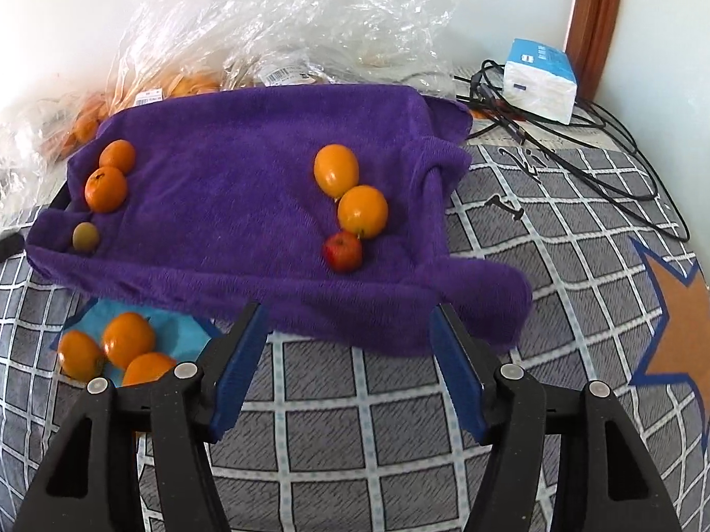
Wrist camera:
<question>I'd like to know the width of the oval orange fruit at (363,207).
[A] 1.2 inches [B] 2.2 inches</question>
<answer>A</answer>
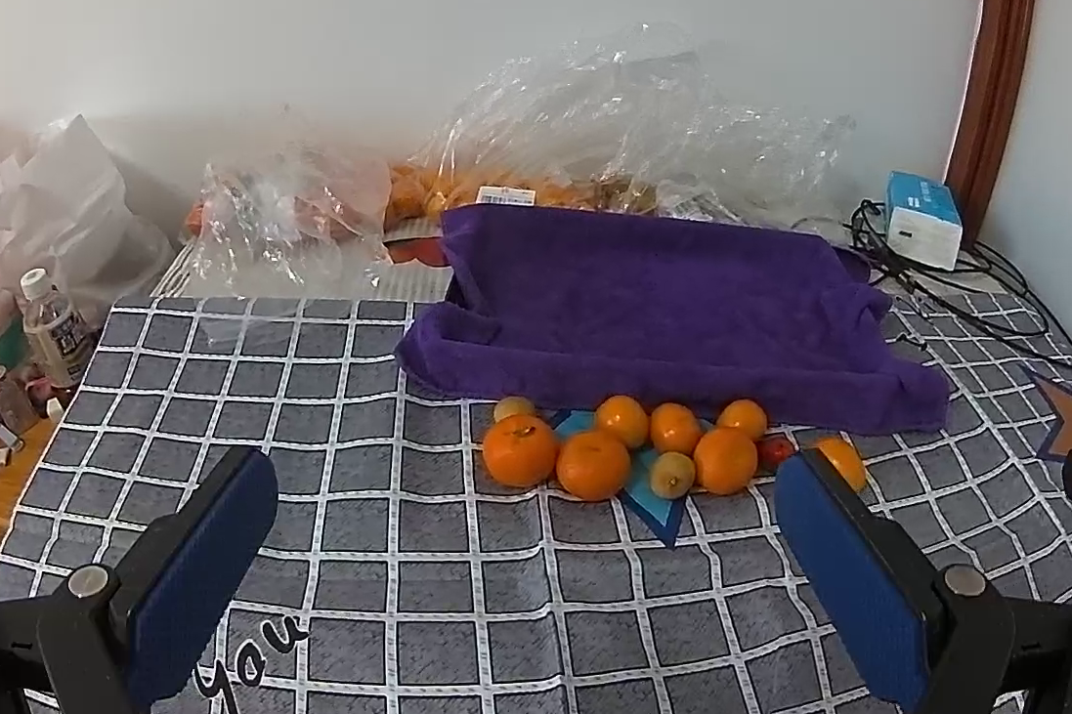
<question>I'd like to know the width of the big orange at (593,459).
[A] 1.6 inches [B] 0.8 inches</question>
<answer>A</answer>
